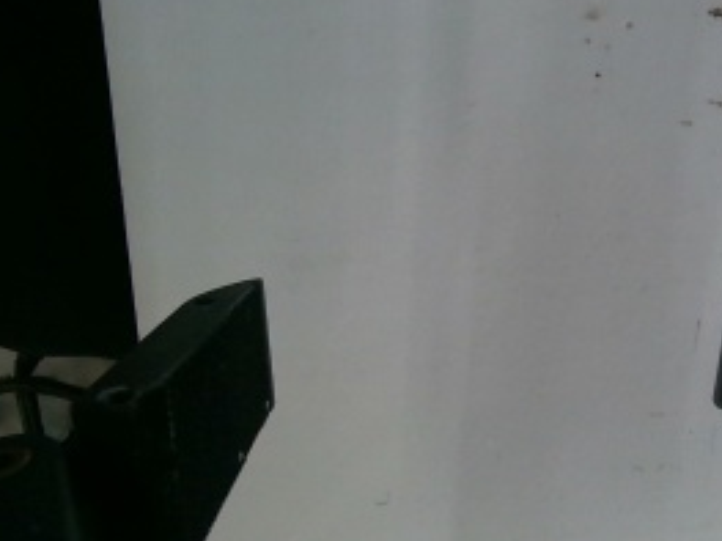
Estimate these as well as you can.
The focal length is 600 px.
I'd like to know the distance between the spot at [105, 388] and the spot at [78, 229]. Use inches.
about 10.7 inches

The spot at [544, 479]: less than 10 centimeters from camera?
no

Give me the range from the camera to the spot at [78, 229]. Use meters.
about 0.319 meters

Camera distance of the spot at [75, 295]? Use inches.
about 13.3 inches

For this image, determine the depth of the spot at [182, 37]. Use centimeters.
about 23.3 centimeters

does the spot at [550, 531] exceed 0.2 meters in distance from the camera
yes

